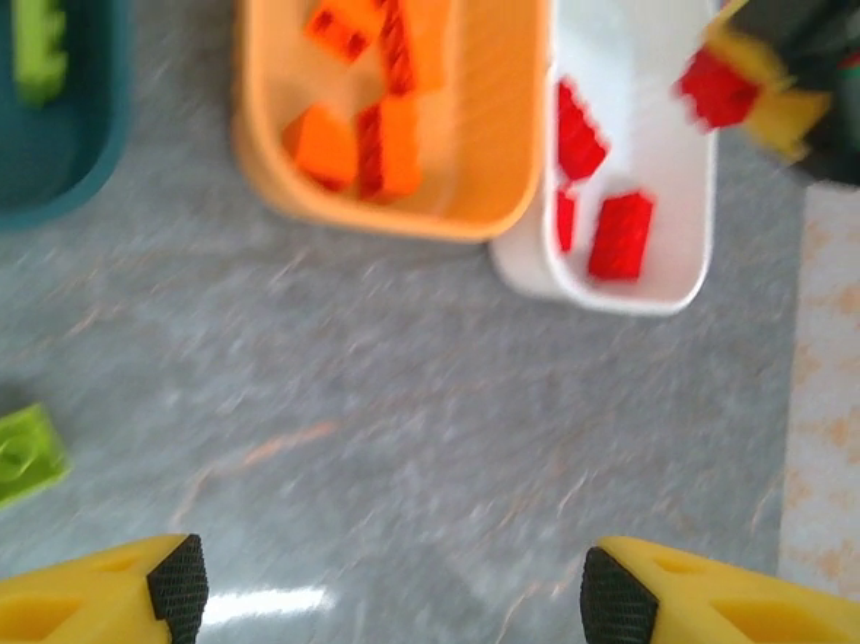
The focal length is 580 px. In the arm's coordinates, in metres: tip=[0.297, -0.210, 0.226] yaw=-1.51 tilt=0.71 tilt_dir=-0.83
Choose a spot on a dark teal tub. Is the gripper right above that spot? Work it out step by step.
Dark teal tub: at (16, 166)
Where the gripper would land: (148, 418)
Gap right in the picture ≈ -0.051 m
Gap up in the picture ≈ 0.112 m
Picture right, in the arm's axes = (cos(yaw), sin(yaw)) = (cos(-1.51), sin(-1.51)) = (0.061, -0.998)
Picture up, in the arm's axes = (-sin(yaw), cos(yaw)) = (0.998, 0.061)
Move = gap right · picture right + gap up · picture up = -0.051 · (0.061, -0.998) + 0.112 · (0.998, 0.061) = (0.109, 0.058) m
Target = tip + move = (0.297, -0.210) + (0.109, 0.058) = (0.406, -0.152) m
Distance to move = √(0.109² + 0.058²) = 0.123 m
Lined up (within 0.02 m)? 0.123 ≥ 0.02, so no
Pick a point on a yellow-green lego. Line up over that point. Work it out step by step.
Yellow-green lego: at (38, 66)
Where the gripper would land: (148, 418)
Gap right in the picture ≈ -0.043 m
Gap up in the picture ≈ 0.144 m
Picture right, in the arm's axes = (cos(yaw), sin(yaw)) = (cos(-1.51), sin(-1.51)) = (0.061, -0.998)
Picture up, in the arm's axes = (-sin(yaw), cos(yaw)) = (0.998, 0.061)
Move = gap right · picture right + gap up · picture up = -0.043 · (0.061, -0.998) + 0.144 · (0.998, 0.061) = (0.141, 0.052) m
Target = tip + move = (0.297, -0.210) + (0.141, 0.052) = (0.438, -0.158) m
Distance to move = √(0.141² + 0.052²) = 0.150 m
Lined up before moving (within 0.02 m)? 0.150 ≥ 0.02, so no
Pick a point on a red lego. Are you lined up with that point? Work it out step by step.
Red lego: at (624, 219)
Where the gripper would land: (148, 418)
Gap right in the picture ≈ 0.316 m
Gap up in the picture ≈ 0.119 m
Picture right, in the arm's axes = (cos(yaw), sin(yaw)) = (cos(-1.51), sin(-1.51)) = (0.061, -0.998)
Picture up, in the arm's axes = (-sin(yaw), cos(yaw)) = (0.998, 0.061)
Move = gap right · picture right + gap up · picture up = 0.316 · (0.061, -0.998) + 0.119 · (0.998, 0.061) = (0.138, -0.308) m
Target = tip + move = (0.297, -0.210) + (0.138, -0.308) = (0.435, -0.518) m
Distance to move = √(0.138² + (-0.308)²) = 0.338 m
Lined up (within 0.02 m)? 0.338 ≥ 0.02, so no
